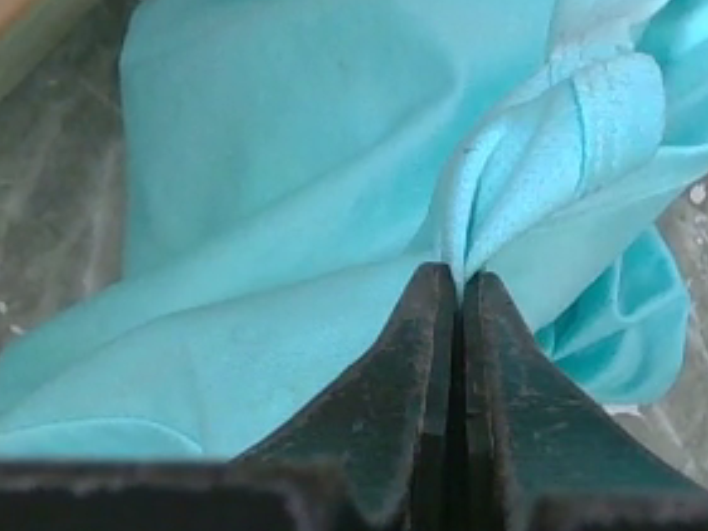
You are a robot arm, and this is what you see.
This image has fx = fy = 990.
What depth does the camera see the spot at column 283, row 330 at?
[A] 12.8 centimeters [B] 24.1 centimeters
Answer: B
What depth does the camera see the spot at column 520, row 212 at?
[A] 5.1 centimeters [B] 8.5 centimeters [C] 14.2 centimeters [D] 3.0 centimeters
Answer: C
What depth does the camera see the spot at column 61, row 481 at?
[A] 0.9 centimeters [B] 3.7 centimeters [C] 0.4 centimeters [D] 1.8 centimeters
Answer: B
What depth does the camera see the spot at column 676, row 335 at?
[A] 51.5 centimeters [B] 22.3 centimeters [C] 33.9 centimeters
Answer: C
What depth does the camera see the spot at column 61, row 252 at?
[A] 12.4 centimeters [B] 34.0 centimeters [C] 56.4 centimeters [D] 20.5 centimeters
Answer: B
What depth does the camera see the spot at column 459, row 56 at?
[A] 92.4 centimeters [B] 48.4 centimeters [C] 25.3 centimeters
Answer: C
